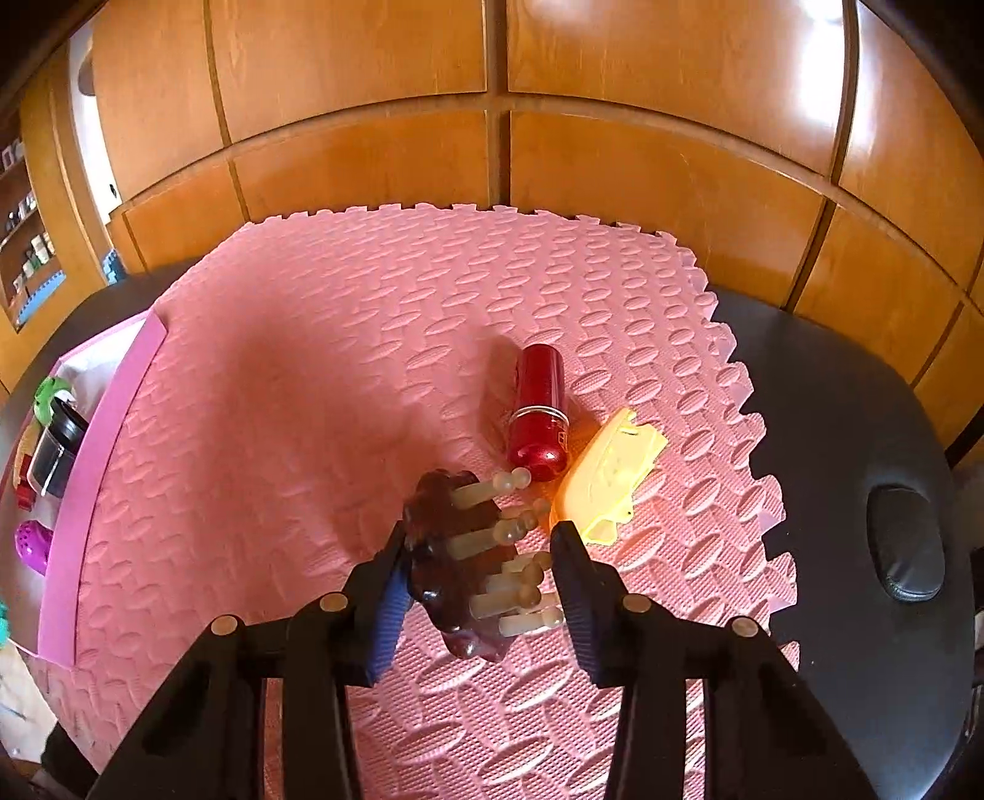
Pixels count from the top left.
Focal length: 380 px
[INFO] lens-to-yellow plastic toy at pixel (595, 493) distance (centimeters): 13.7
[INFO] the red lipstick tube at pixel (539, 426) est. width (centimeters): 2.2
